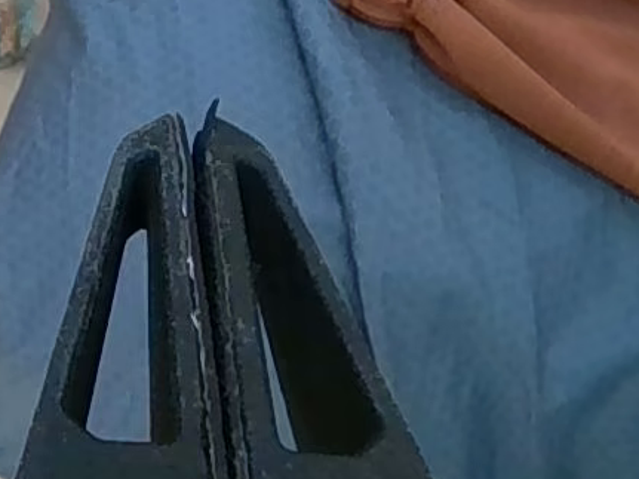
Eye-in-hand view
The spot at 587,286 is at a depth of 0.435 meters.
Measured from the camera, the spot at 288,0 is 0.439 meters away.
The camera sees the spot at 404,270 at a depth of 0.410 meters.
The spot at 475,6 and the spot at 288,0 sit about 0.085 meters from each other.
